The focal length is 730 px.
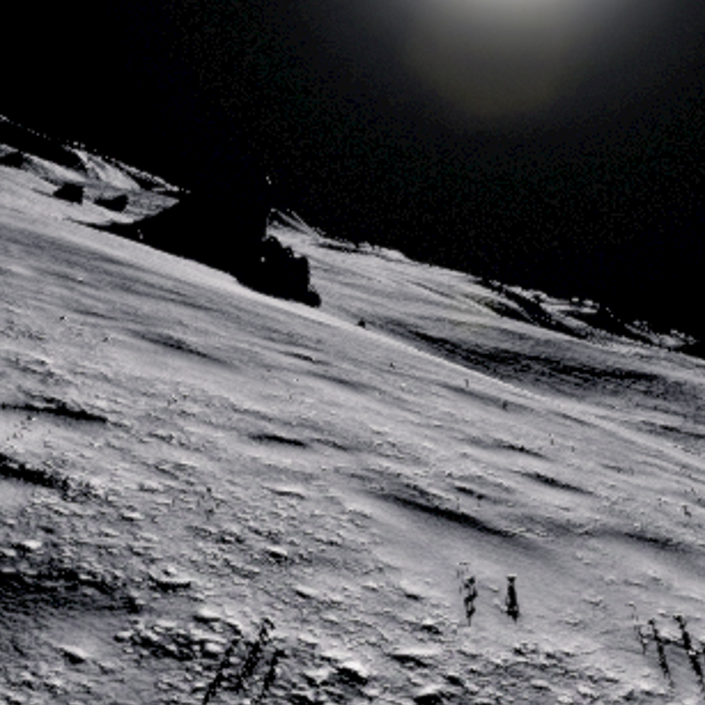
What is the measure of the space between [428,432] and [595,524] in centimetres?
205

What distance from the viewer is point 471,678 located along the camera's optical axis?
257 cm

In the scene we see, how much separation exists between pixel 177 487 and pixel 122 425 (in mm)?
1005

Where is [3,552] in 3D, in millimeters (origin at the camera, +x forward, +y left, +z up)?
(2756, 1211, -727)

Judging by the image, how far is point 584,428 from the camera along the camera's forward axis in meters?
10.00

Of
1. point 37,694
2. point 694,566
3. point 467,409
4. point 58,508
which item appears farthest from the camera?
point 467,409

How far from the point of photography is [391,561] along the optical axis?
3465 mm

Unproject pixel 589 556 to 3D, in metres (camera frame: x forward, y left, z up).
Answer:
(4.23, -1.45, -1.26)

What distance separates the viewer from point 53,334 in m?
6.86

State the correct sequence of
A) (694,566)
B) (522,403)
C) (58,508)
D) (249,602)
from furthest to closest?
(522,403), (694,566), (58,508), (249,602)

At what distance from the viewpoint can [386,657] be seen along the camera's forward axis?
2.59 meters

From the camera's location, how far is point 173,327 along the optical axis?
905cm

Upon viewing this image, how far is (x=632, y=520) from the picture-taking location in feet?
17.5

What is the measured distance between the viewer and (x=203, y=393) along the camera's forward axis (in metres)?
6.01

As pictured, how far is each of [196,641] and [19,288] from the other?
7510 millimetres

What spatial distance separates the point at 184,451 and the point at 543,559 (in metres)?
2.16

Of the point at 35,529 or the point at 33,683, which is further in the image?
the point at 35,529

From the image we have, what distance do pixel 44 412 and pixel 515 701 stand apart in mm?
3226

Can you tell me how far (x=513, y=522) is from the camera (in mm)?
4532

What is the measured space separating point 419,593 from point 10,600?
158cm

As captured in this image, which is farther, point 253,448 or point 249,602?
point 253,448

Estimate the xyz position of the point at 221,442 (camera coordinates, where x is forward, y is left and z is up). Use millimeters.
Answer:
(4785, 795, -595)

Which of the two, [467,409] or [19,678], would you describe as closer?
[19,678]
